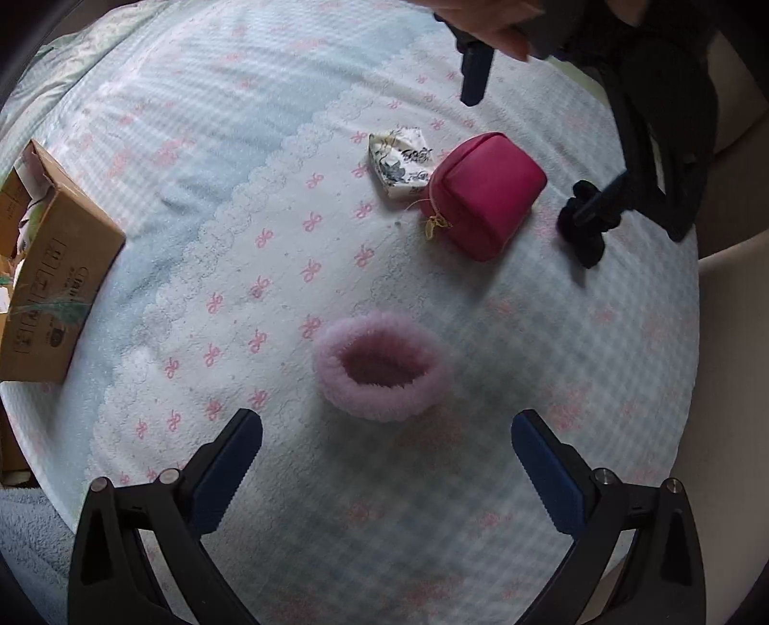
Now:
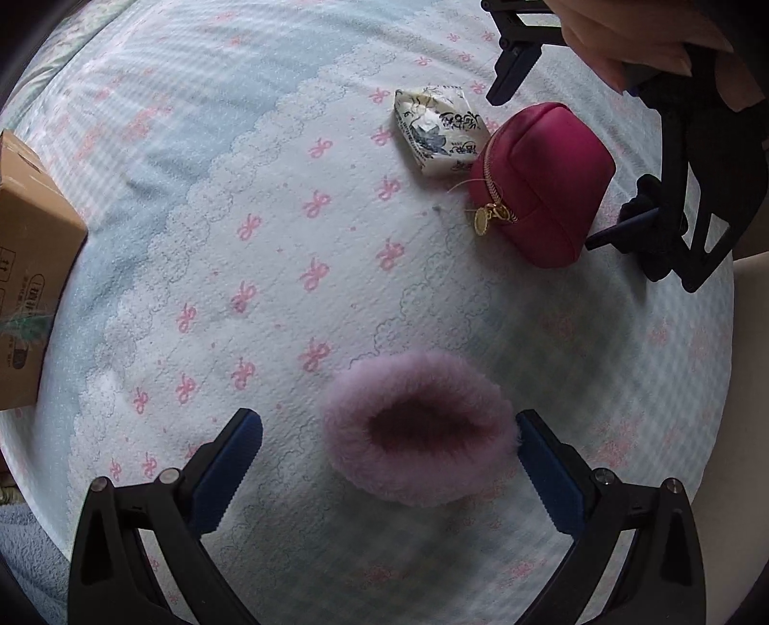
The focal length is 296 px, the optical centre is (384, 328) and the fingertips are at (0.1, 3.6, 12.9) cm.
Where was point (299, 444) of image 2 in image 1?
[296, 394]
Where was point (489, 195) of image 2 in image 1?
[432, 209]
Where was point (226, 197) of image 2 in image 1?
[246, 216]
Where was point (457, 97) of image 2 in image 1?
[416, 136]
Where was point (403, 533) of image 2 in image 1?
[378, 471]
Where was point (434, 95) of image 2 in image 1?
[398, 136]
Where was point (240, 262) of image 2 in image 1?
[257, 262]
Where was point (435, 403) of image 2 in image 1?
[392, 351]
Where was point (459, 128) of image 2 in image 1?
[415, 161]
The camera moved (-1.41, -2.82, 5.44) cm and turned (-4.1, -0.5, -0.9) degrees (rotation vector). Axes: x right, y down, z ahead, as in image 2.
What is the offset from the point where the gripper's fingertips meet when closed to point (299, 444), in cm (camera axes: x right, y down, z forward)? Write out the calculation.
In image 1: (296, 394)
Lens distortion: too large to triangulate
Estimated depth ≈ 13.0 cm
Right of the camera ≈ -4.1 cm
Down from the camera ≈ 5.6 cm
Offset = (right, down, depth) − fingertips = (-4.1, 5.6, 13.0) − (0.1, 3.6, 12.9) = (-4.2, 2.0, 0.1) cm
If I closed now, would that point be between the fingertips? no
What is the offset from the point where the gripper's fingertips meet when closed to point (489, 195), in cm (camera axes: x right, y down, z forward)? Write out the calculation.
In image 1: (432, 209)
Lens distortion: too large to triangulate
Estimated depth ≈ 12.4 cm
Right of the camera ≈ 5.0 cm
Down from the camera ≈ -6.3 cm
Offset = (right, down, depth) − fingertips = (5.0, -6.3, 12.4) − (0.1, 3.6, 12.9) = (4.9, -9.9, -0.5) cm
If I closed now, would that point be between the fingertips? no
